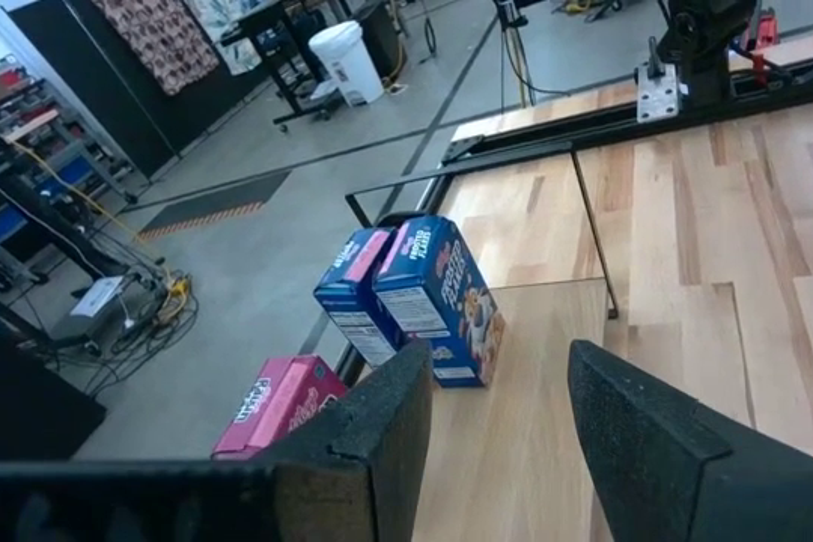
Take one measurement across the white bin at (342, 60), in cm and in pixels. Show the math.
Physical size ≈ 37.9 cm
Opposite edges: (329, 72), (371, 56)
Size in pixels = √((371 − 329)² + (72 − 56)²) = 45 px
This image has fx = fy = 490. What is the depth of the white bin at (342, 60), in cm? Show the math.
Depth = focal length × physical size ÷ size in pixels = 490 × 37.9 ÷ 45 = 412.7 cm
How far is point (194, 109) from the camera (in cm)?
539.0
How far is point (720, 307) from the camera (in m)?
0.41
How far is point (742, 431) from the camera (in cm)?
6.6
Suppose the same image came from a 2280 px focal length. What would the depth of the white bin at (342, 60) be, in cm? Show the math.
Depth = focal length × physical size ÷ size in pixels = 2280 × 37.9 ÷ 45 = 1920.3 cm
